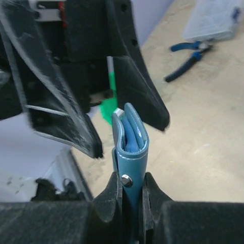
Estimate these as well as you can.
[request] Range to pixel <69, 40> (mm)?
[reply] Roughly 187 millimeters from the viewpoint.
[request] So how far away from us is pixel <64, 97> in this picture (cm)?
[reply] 14.9 centimeters.
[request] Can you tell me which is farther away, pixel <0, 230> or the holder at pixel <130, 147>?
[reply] The holder at pixel <130, 147> is more distant.
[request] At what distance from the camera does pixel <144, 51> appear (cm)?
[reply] Roughly 76.1 centimeters.
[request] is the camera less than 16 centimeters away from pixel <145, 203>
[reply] Yes
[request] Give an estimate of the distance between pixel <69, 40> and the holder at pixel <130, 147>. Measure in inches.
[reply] Best guess: 4.7 inches.
